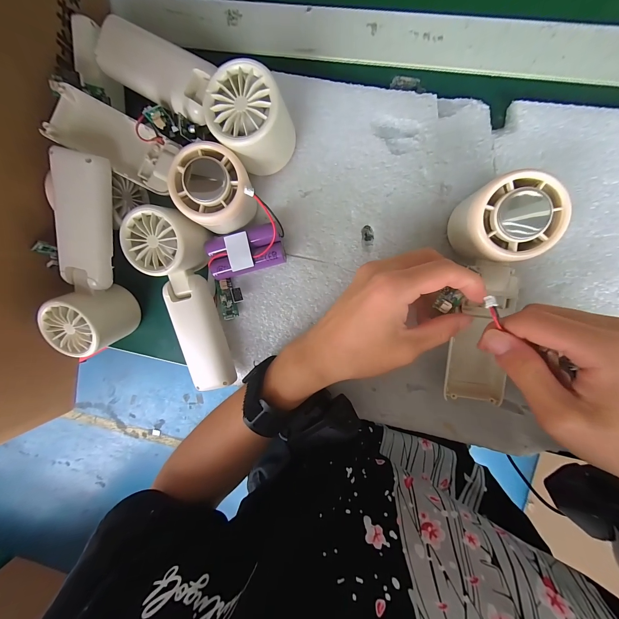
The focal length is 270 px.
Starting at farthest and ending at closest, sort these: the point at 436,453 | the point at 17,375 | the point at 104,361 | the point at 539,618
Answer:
the point at 104,361 > the point at 436,453 > the point at 17,375 > the point at 539,618

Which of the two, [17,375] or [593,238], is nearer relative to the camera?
[593,238]

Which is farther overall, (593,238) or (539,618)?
(593,238)

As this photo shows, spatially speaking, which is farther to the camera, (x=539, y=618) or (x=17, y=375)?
(x=17, y=375)

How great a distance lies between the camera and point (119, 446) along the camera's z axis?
1.15 metres

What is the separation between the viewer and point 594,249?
208 millimetres

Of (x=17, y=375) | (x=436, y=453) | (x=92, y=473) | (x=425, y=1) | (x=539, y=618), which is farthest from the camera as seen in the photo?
(x=92, y=473)

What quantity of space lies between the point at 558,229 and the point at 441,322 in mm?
89

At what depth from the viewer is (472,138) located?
0.21m

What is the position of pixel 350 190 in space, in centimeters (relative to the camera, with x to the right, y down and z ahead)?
(3.6, -10.3, 23.2)

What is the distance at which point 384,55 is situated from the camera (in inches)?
8.95

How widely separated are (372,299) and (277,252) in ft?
0.33

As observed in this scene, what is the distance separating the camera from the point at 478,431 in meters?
0.23

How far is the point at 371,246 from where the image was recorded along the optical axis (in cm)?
23.8

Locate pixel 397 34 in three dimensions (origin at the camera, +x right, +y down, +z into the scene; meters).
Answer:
(0.073, -0.229, 0.223)

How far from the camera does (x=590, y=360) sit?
0.455 feet

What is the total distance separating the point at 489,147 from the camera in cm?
21.1

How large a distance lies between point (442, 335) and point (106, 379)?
51.98 inches

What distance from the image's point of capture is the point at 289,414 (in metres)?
0.23

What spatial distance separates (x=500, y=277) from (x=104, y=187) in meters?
0.30

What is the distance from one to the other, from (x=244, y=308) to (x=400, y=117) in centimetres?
21.0

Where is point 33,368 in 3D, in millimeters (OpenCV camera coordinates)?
(-258, 56, 251)

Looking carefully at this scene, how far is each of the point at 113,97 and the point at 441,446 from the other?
1.522 feet
